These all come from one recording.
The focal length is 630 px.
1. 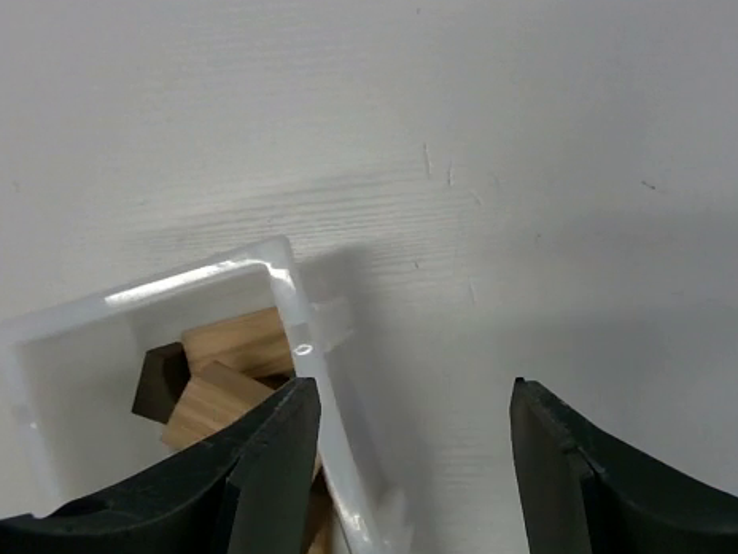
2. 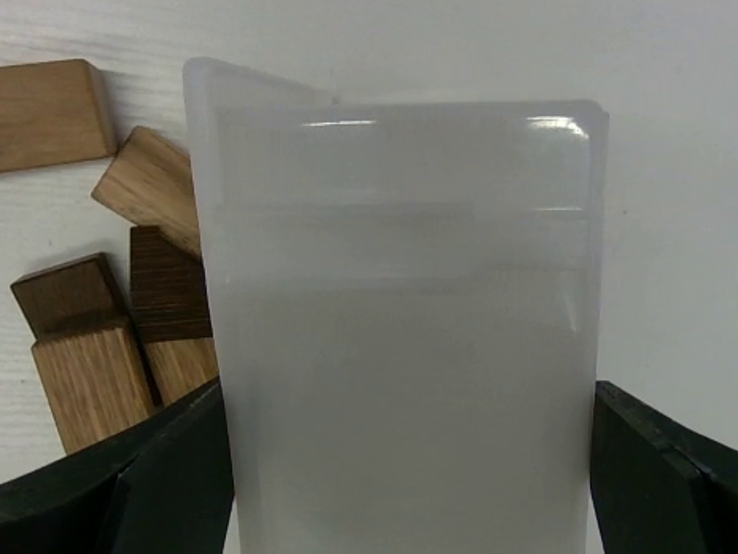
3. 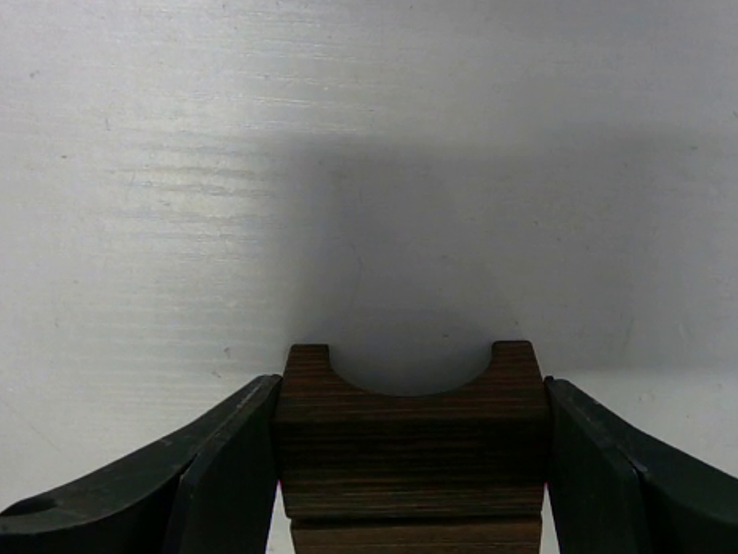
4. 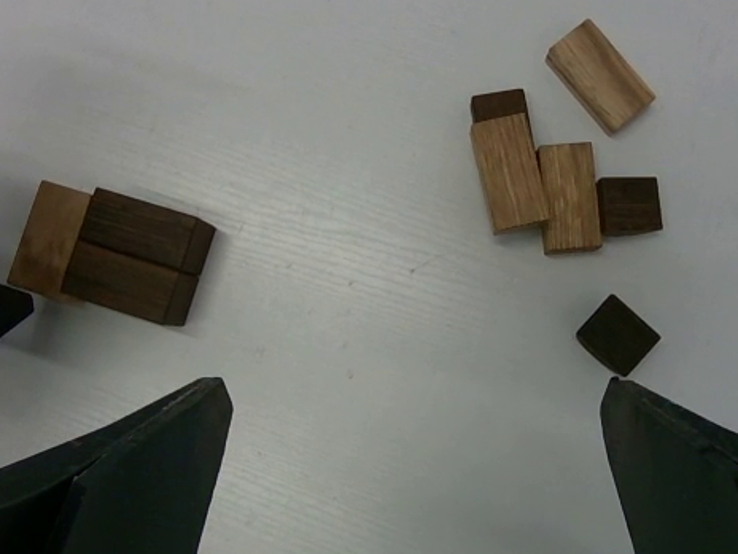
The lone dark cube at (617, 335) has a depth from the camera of 32.5 centimeters.
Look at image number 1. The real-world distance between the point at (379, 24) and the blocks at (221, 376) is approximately 17.0 centimeters.
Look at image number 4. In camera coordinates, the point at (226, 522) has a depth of 35.0 centimeters.
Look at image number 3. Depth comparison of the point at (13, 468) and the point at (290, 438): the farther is the point at (13, 468).
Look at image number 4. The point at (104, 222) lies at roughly 34.5 centimeters from the camera.
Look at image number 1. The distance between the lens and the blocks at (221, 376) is 26.0 centimeters.
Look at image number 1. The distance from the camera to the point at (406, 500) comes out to 29.2 centimeters.
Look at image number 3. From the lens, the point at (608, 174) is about 13.1 centimeters away.
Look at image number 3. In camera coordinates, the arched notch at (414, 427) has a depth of 13.1 centimeters.
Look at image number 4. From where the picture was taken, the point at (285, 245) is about 36.4 centimeters away.
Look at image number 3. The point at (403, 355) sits 15.6 centimeters from the camera.
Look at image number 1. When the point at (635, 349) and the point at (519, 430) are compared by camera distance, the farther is the point at (635, 349).
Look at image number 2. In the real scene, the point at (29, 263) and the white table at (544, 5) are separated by 22.2 centimeters, point to point.
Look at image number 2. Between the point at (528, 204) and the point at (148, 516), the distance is 9.2 centimeters.
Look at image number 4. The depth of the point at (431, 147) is 36.2 centimeters.
